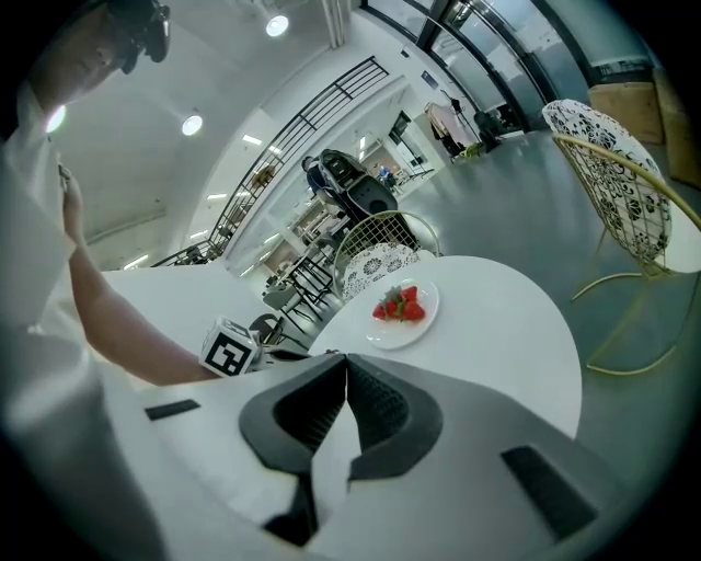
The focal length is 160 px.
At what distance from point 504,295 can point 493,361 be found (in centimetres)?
8.6

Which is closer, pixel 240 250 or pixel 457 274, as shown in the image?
pixel 457 274

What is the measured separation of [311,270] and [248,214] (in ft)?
10.141

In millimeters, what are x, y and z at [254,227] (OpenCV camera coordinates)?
(-2921, -1565, 4571)

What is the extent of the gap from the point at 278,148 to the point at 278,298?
4.389 meters

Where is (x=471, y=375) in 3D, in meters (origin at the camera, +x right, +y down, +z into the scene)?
(0.126, 0.100, 0.135)

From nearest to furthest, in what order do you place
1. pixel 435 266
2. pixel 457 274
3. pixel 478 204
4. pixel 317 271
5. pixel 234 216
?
pixel 457 274 < pixel 435 266 < pixel 478 204 < pixel 317 271 < pixel 234 216

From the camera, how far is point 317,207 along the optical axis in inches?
176.83

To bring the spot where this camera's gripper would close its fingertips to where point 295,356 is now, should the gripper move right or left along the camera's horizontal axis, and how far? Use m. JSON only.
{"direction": "left", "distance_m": 0.095}

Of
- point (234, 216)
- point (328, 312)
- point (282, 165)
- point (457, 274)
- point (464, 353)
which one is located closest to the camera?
point (464, 353)

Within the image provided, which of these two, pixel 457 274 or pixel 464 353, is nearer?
pixel 464 353

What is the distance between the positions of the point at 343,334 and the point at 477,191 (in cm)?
266.1

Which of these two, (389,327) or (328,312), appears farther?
(328,312)

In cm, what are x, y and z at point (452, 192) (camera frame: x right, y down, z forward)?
(171.8, -144.3, 234.4)

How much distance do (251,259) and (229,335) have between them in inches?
228.52

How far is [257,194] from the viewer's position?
4.387 meters

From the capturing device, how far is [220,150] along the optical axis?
10.836 feet

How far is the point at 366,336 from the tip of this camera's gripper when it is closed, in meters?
0.213

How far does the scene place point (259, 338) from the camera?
0.263m

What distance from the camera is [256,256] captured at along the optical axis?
4.995 meters

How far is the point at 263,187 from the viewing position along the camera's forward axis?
4161 millimetres

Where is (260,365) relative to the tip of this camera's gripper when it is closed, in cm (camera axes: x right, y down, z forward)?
(-13.2, 8.2, 11.6)

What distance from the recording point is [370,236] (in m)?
0.918

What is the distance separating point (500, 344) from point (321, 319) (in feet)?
7.744

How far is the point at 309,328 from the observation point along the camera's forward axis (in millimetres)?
2414

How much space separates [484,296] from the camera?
0.608 ft

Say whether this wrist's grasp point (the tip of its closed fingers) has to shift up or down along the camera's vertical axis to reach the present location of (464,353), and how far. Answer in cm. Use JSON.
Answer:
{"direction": "down", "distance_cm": 3.2}
